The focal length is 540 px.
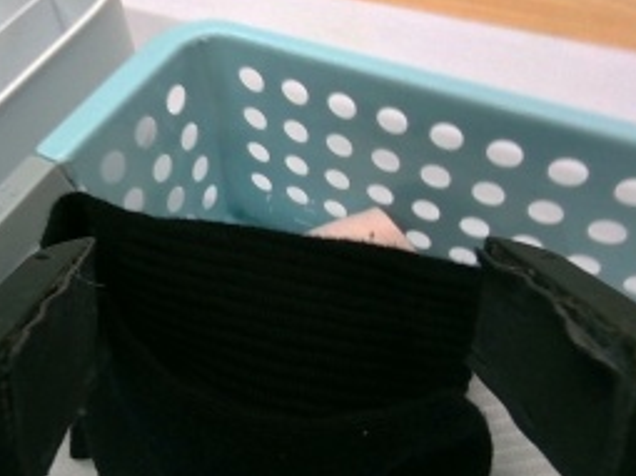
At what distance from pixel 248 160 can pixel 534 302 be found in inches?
5.02

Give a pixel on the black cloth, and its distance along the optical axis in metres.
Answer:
[275, 312], 0.113 metres

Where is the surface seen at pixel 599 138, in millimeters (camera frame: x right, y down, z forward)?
(63, -23, 132)

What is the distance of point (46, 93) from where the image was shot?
164 millimetres

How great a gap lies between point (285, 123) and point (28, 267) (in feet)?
0.350

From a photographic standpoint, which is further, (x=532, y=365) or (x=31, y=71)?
(x=31, y=71)

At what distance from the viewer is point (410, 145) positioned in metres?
0.157

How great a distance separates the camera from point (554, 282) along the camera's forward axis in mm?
85

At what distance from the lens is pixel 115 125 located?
142 millimetres

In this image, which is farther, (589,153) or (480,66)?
(480,66)

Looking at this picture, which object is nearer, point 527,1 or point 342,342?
point 342,342

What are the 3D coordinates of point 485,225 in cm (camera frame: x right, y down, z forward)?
(4.8, -0.4, 16.7)

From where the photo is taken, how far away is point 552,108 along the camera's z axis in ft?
0.445

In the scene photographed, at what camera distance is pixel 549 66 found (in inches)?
10.60

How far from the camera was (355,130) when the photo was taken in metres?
0.161

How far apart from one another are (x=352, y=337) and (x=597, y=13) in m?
0.285

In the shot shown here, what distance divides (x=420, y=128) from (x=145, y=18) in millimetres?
219

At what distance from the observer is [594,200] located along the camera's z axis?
0.144 meters
